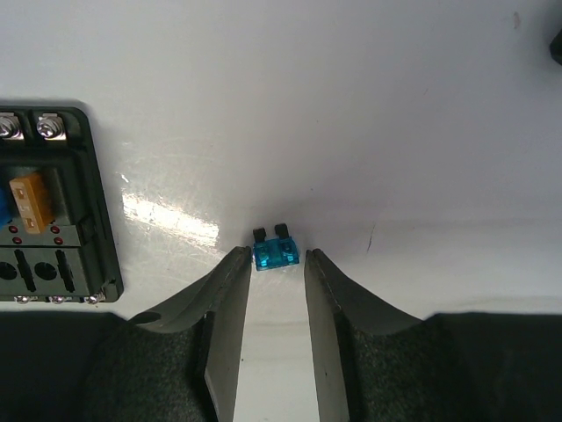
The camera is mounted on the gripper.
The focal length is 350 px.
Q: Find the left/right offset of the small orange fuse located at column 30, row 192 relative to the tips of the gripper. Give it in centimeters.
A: 7.8 cm to the left
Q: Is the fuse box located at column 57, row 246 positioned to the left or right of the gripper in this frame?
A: Left
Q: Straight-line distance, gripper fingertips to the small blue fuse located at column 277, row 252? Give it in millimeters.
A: About 5 mm
